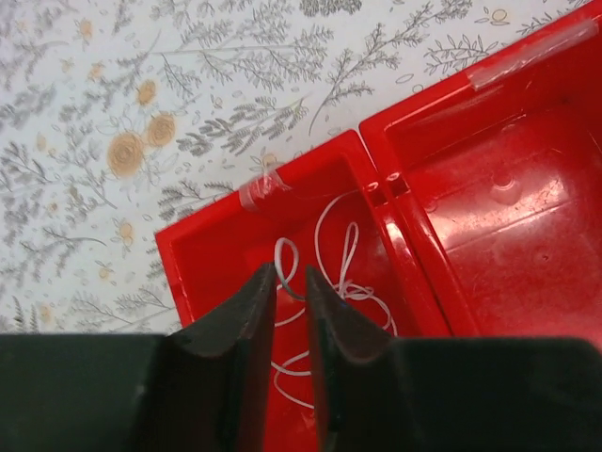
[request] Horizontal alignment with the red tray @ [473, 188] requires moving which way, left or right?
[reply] right
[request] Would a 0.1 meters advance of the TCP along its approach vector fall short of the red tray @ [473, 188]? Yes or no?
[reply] No.
